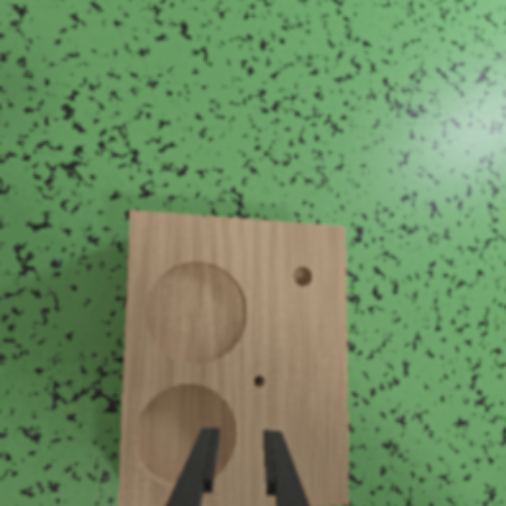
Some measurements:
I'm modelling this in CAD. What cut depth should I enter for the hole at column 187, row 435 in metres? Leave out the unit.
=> 0.01
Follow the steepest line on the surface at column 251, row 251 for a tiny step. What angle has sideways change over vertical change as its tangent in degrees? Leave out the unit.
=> 90
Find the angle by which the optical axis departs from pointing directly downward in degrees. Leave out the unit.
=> 18
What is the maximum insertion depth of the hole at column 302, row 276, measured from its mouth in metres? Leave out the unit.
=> 0.01
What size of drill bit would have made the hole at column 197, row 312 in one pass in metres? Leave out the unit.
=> 0.05
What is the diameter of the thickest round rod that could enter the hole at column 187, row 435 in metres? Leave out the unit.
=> 0.05
